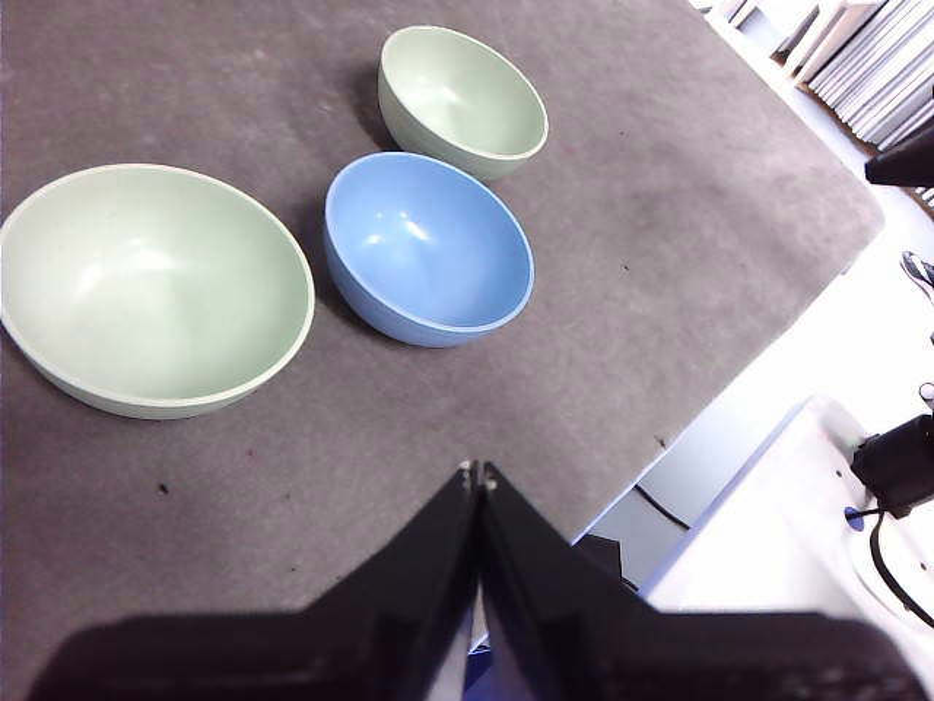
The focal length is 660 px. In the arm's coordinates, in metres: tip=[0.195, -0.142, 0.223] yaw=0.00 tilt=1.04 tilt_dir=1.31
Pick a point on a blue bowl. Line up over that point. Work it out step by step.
Blue bowl: pixel (429, 256)
Where the gripper would land: (286, 681)
Gap right in the image ≈ 0.052 m
Gap up in the image ≈ 0.269 m
Image right, in the arm's axes = (cos(yaw), sin(yaw)) = (cos(0.00), sin(0.00)) = (1.000, 0.000)
Image up, in the arm's axes = (-sin(yaw), cos(yaw)) = (0.000, 1.000)
Move = gap right × image right + gap up × image up = 0.052 × (1.000, 0.000) + 0.269 × (0.000, 1.000) = (0.052, 0.269) m
Target = tip + move = (0.195, -0.142) + (0.052, 0.269) = (0.247, 0.127) m
Length of the move = √(0.052² + 0.269²) = 0.274 m
Lined up before moving (within 0.02 m)? 0.274 ≥ 0.02, so no
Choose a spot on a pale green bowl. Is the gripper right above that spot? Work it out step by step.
Pale green bowl: pixel (161, 292)
Where the gripper would land: (286, 681)
Gap right in the image ≈ -0.099 m
Gap up in the image ≈ 0.183 m
Image right, in the arm's axes = (cos(yaw), sin(yaw)) = (cos(0.00), sin(0.00)) = (1.000, 0.000)
Image up, in the arm's axes = (-sin(yaw), cos(yaw)) = (0.000, 1.000)
Move = gap right × image right + gap up × image up = -0.099 × (1.000, 0.000) + 0.183 × (0.000, 1.000) = (-0.099, 0.183) m
Target = tip + move = (0.195, -0.142) + (-0.099, 0.183) = (0.096, 0.041) m
Length of the move = √((-0.099)² + 0.183²) = 0.208 m
Lined up (within 0.02 m)? 0.208 ≥ 0.02, so no
